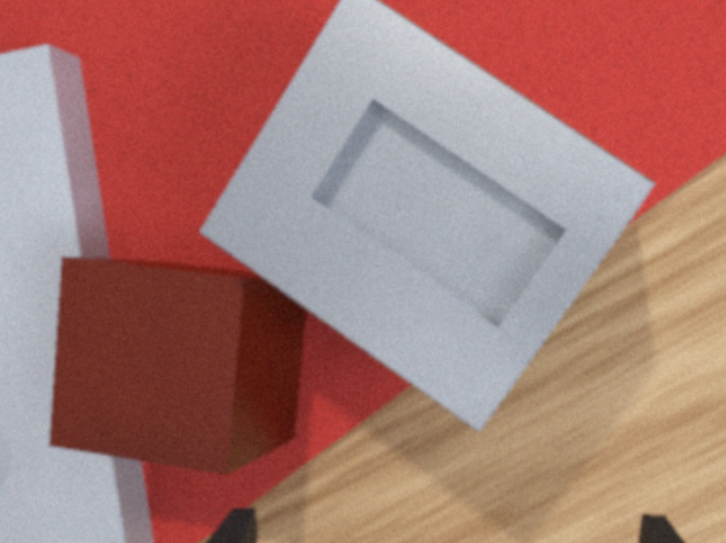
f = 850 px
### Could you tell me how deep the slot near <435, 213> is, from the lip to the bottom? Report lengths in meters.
Approximately 0.006 meters

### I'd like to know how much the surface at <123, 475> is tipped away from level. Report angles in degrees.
Approximately 88°

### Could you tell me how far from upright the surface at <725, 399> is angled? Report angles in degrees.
Approximately 90°

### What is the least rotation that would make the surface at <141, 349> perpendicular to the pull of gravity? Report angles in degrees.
Approximately 0°

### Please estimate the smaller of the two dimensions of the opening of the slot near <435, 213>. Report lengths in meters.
Approximately 0.024 meters

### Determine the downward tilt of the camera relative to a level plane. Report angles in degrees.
Approximately 75°

